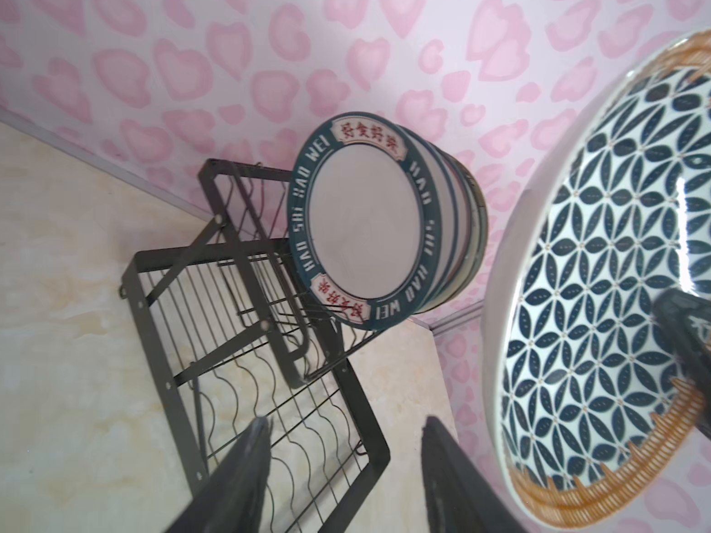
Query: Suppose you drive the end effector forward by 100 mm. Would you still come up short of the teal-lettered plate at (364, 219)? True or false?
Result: true
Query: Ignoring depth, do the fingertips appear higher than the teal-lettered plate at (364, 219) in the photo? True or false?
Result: false
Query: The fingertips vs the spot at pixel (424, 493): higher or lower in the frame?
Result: higher
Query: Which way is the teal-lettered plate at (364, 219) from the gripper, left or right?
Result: right
